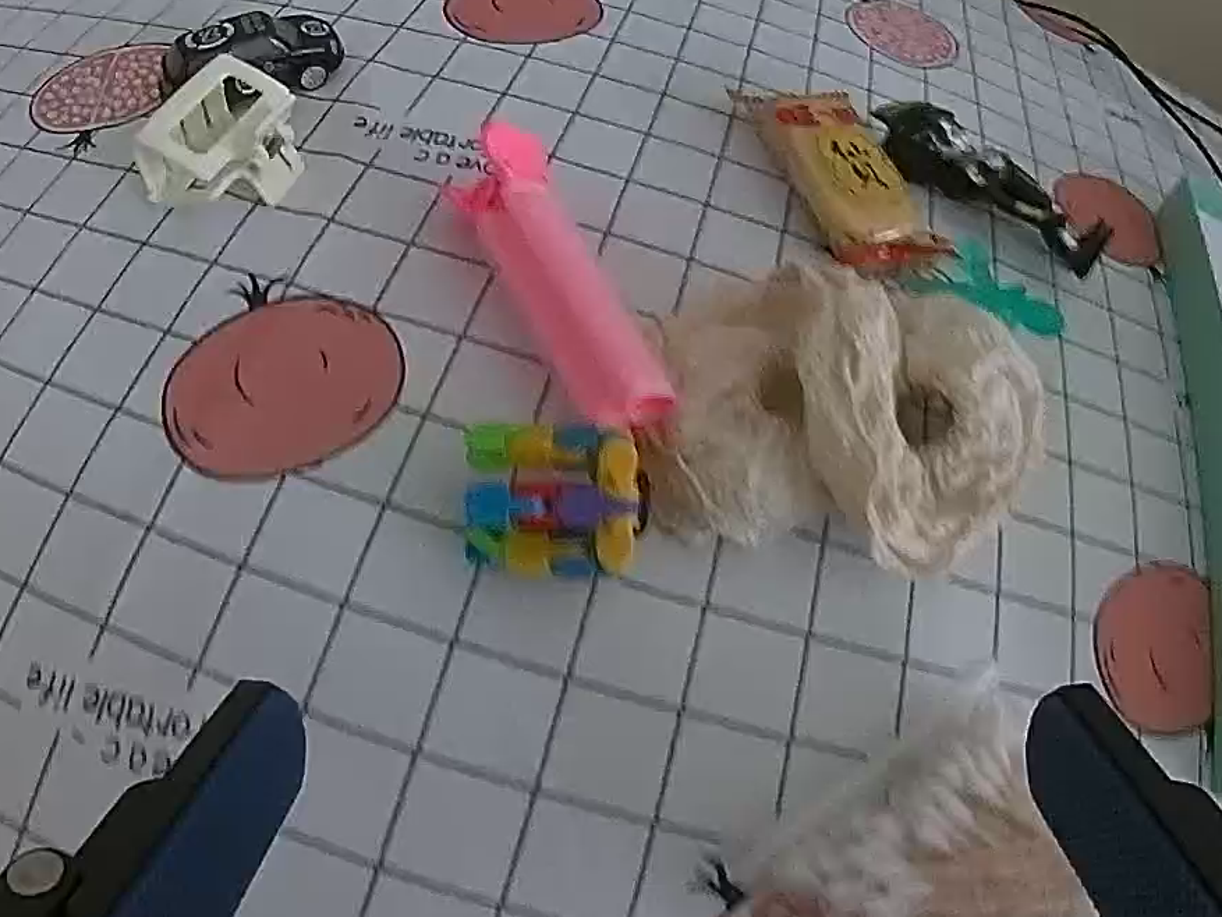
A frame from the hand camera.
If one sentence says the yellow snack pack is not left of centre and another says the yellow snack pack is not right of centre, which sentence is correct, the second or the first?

the first

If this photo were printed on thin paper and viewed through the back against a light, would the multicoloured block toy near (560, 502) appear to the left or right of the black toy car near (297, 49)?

left

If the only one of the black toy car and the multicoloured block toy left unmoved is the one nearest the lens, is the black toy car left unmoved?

no

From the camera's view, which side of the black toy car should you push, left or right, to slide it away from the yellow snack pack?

right

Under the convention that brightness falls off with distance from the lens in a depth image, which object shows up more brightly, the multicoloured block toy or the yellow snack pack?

the multicoloured block toy

